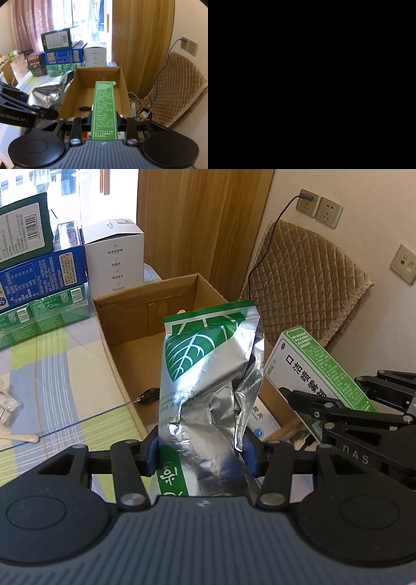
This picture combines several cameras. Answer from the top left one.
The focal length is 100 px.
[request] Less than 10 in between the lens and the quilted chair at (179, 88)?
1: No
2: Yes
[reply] 1
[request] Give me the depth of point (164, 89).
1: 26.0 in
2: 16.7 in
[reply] 1
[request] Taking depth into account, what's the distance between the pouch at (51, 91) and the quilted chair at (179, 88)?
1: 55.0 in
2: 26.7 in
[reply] 2
